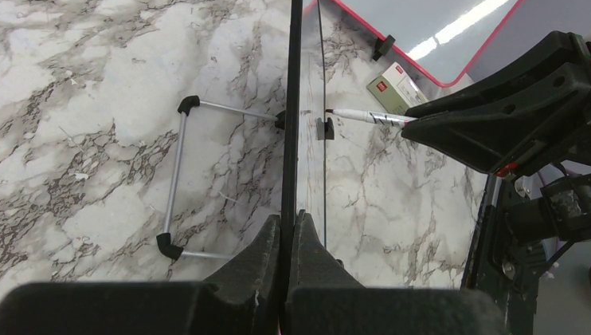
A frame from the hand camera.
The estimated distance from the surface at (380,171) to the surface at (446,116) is 7.3 in.
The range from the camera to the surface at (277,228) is 4.9 in.
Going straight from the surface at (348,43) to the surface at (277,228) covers 18.0 in.
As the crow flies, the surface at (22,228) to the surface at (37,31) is 6.7 in.
